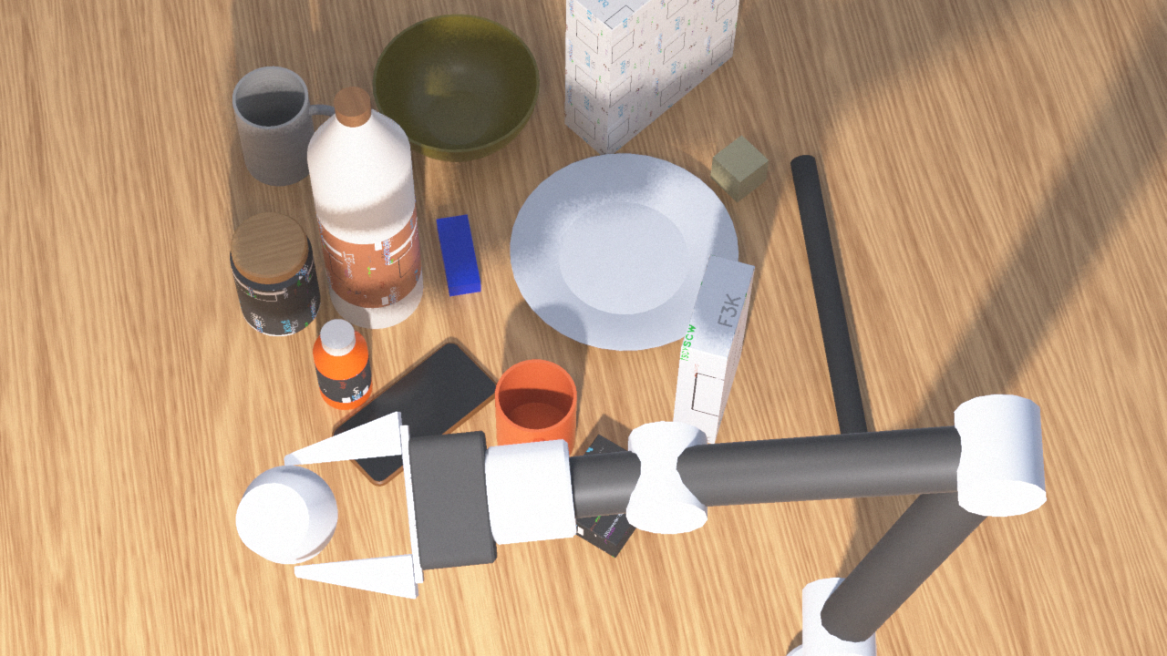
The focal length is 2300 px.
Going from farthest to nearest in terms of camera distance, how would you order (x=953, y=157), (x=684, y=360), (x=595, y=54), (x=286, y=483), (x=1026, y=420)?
1. (x=953, y=157)
2. (x=595, y=54)
3. (x=684, y=360)
4. (x=286, y=483)
5. (x=1026, y=420)

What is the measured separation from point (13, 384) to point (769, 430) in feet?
2.276

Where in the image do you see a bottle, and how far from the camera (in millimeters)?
(342,365), 2033 millimeters

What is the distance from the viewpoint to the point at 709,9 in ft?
7.131

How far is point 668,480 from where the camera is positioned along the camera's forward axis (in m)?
1.644

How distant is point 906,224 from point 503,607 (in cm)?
54.7

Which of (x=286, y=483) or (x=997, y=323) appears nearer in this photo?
(x=286, y=483)

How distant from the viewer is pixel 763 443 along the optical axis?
1.626 metres

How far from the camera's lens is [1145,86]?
2.283 meters

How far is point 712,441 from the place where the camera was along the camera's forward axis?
208.4 cm

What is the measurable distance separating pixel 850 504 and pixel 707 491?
1.485ft

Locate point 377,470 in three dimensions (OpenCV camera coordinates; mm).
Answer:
(-184, 128, 2062)

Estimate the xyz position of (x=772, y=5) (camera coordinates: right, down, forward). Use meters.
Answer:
(0.191, -0.327, 2.324)

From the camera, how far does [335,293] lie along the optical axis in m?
2.114

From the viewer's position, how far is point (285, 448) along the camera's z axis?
2.080 metres

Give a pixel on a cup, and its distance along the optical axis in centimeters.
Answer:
(287, 515), 163.5 centimeters

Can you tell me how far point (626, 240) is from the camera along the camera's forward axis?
7.169ft

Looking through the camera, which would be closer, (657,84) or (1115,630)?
(1115,630)

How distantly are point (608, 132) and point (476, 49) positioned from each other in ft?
0.553
